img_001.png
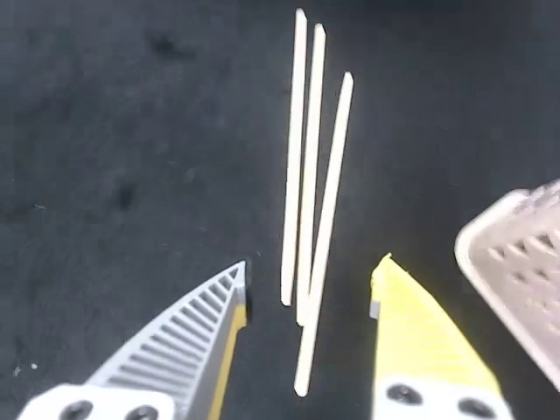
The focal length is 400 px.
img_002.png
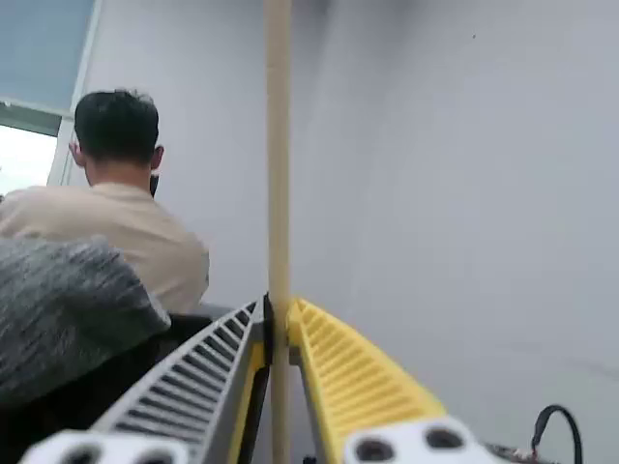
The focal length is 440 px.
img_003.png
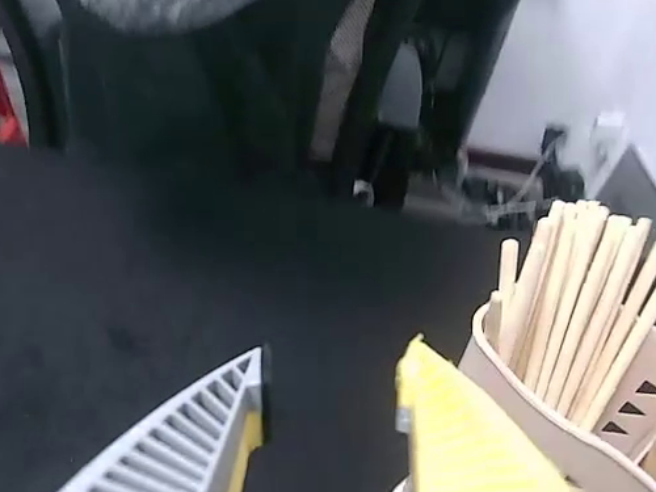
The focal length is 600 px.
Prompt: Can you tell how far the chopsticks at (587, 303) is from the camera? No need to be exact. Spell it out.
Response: Twenty-five centimetres

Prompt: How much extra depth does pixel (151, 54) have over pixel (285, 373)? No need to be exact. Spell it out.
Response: Fifteen centimetres

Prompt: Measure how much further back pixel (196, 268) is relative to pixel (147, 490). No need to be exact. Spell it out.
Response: Thirty-seven centimetres

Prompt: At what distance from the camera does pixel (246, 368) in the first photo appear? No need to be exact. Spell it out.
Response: Twenty-one centimetres

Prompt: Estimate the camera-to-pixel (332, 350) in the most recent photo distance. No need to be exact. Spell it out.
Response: Forty-two centimetres

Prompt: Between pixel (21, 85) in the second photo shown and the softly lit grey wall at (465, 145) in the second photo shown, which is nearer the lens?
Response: The softly lit grey wall at (465, 145) in the second photo shown

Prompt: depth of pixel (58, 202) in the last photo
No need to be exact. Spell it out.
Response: Forty-nine centimetres

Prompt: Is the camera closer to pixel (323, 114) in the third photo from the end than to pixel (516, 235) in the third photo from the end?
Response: No

